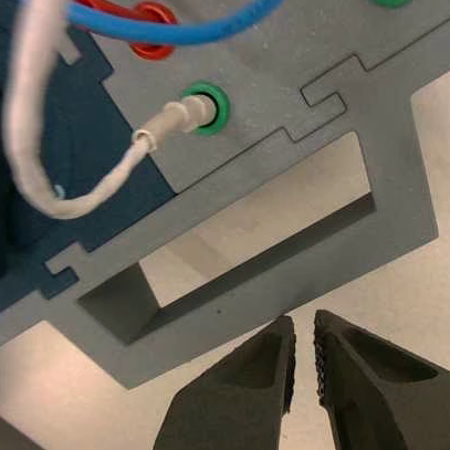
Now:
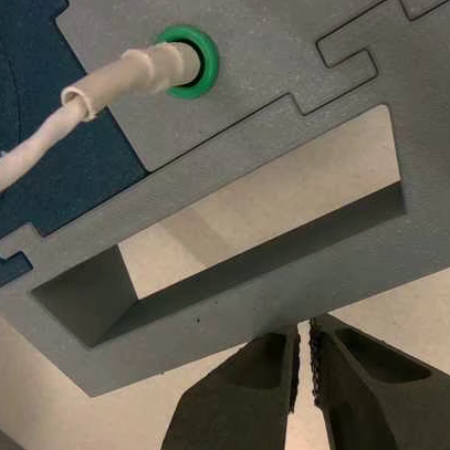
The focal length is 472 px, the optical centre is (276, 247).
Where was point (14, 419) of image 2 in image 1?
out of view
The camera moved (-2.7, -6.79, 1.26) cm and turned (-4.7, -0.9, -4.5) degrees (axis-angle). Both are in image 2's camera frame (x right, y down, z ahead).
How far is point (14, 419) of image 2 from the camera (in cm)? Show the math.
In image 1: out of view, so can't triangulate
Estimated depth ≈ 29.7 cm
